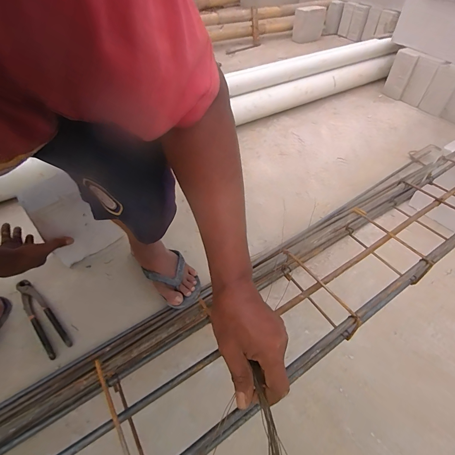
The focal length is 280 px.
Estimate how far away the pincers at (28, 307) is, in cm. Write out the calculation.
Opposite edges: (26, 279), (67, 346)
Real size ≈ 17.2 cm
Apparent size = √((67 - 26)² + (346 - 279)²) = 79 px
Distance from the camera = focal length · real size / apparent size = 280 · 17.2 / 79 = 61.0 cm
